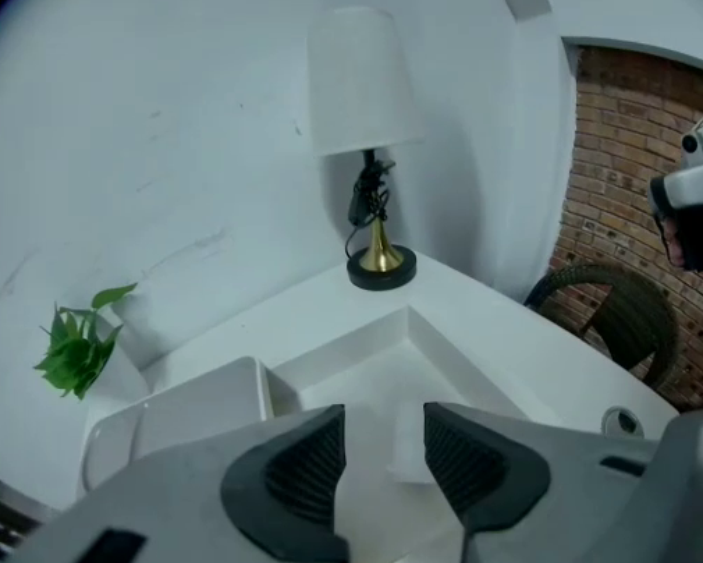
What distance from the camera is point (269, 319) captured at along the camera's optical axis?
0.35 metres

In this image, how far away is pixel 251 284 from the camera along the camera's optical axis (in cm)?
38.0

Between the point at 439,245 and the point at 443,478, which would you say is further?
the point at 439,245

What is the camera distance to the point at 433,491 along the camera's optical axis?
111mm

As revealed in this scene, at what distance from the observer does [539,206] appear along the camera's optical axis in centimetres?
63.5

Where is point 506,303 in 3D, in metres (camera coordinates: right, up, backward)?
(0.234, -0.029, -0.268)

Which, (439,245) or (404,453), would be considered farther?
(439,245)

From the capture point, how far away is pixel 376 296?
34.6 cm

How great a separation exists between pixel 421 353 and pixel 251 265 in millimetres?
318

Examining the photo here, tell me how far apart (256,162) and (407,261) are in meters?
0.30

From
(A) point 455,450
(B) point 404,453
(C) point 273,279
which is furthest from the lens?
(C) point 273,279

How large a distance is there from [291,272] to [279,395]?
10.14 inches

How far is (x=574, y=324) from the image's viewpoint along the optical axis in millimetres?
748

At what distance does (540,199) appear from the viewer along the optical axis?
62.0 centimetres

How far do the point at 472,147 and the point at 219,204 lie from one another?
0.64m

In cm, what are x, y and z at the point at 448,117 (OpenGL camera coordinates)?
(22.8, 42.1, -43.0)

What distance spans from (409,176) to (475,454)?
0.52m

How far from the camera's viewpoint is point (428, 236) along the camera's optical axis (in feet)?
1.83

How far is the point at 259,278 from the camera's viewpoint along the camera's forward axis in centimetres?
38.4

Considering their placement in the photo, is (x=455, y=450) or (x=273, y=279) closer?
(x=455, y=450)

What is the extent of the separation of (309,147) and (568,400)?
50.9 cm

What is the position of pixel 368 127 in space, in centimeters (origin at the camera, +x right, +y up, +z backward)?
(1.4, 17.4, -21.3)

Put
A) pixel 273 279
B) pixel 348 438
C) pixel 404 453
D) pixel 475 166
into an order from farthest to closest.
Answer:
pixel 475 166
pixel 273 279
pixel 348 438
pixel 404 453
